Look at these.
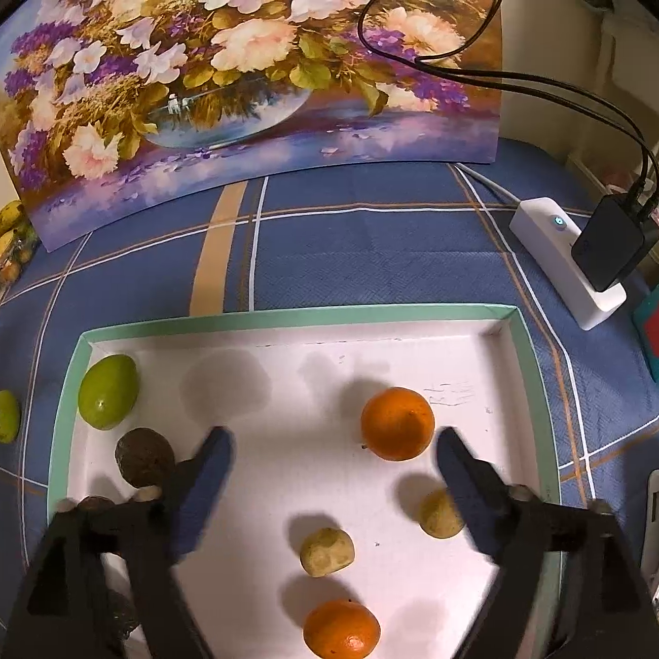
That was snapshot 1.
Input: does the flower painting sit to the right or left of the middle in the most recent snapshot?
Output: left
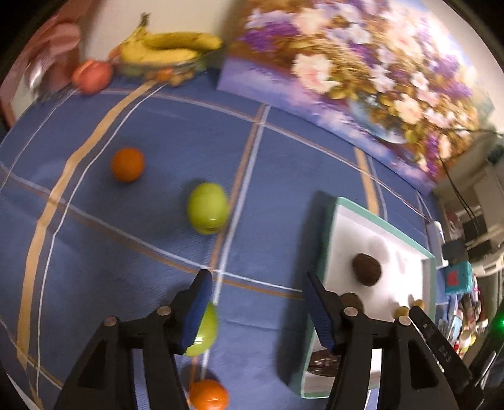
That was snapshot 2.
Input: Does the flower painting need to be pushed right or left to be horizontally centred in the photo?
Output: left
